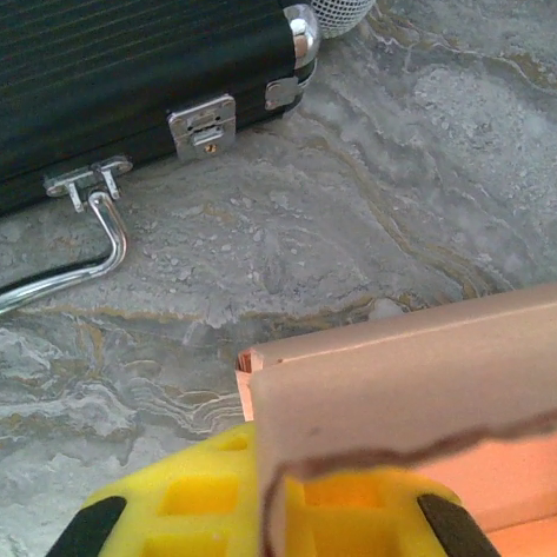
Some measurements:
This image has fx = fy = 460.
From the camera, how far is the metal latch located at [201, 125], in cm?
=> ~18.3 cm
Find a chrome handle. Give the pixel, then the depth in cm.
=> [20, 287], 19.7 cm
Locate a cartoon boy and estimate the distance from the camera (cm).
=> Not in this picture
